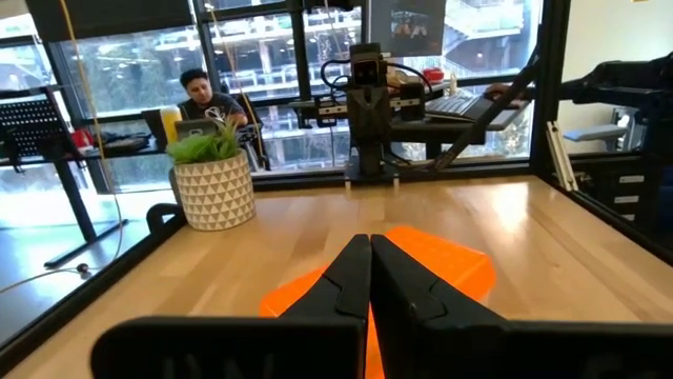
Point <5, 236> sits 288.2cm from the camera.
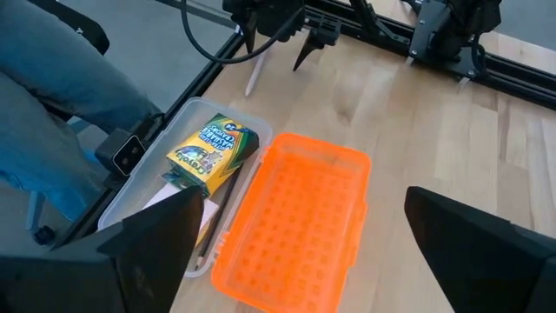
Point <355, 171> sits 40.2cm from the camera.
